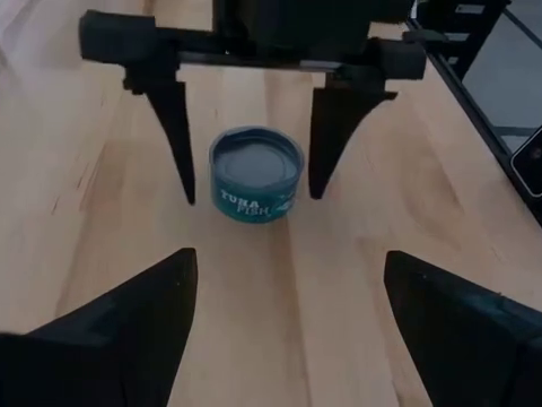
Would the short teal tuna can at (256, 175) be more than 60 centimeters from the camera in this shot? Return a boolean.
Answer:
false
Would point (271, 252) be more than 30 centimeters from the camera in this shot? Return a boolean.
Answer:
false
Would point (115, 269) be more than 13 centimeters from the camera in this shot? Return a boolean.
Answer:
true
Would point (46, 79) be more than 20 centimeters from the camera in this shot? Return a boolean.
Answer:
true
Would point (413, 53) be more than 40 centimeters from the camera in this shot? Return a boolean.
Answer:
false
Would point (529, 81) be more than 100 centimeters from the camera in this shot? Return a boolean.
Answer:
true
